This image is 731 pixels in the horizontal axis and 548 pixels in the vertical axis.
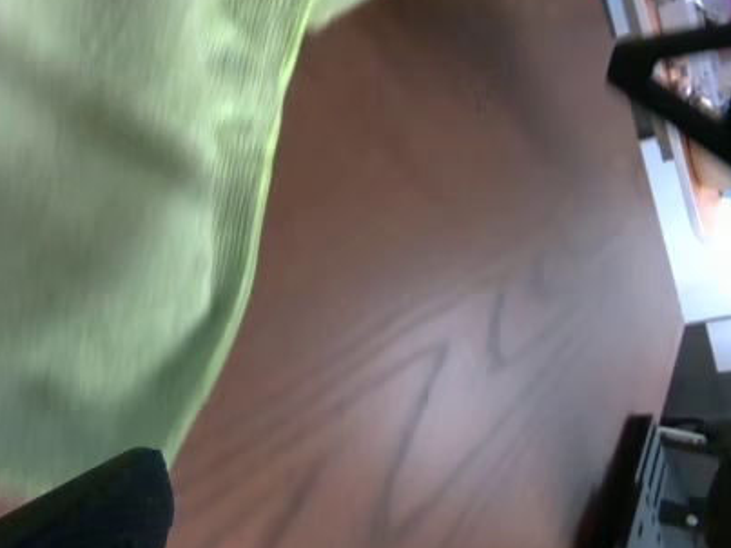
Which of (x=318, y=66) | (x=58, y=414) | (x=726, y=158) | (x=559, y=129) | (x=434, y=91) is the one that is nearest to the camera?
(x=58, y=414)

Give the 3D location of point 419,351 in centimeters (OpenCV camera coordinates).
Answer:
(2.7, 3.8, 28.9)

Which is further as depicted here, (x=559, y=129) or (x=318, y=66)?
(x=559, y=129)

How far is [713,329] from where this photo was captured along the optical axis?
132.40 inches

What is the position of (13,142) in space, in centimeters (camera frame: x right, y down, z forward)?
(-8.7, -3.3, 15.7)

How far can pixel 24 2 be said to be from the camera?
6.53 inches

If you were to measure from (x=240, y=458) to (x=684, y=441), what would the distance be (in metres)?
1.99

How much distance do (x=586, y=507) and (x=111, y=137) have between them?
40.1 cm

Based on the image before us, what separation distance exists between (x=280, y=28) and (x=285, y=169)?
5.3 centimetres

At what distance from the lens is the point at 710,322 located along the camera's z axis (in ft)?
11.07

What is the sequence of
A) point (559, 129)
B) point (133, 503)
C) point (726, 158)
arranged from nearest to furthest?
point (133, 503) → point (726, 158) → point (559, 129)

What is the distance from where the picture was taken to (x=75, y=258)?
0.16 meters

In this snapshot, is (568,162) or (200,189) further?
(568,162)

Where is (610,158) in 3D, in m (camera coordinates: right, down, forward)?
(0.276, -0.130, 0.637)

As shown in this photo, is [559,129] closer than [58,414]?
No

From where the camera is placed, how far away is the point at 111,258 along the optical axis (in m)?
0.16

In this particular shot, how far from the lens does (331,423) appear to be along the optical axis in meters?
0.23

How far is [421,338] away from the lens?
29.3 cm

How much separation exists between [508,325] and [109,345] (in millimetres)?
261

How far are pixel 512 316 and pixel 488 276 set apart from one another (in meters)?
0.04

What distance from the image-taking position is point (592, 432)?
0.46 m

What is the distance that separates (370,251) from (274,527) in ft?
0.40

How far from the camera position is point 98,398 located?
0.525 ft
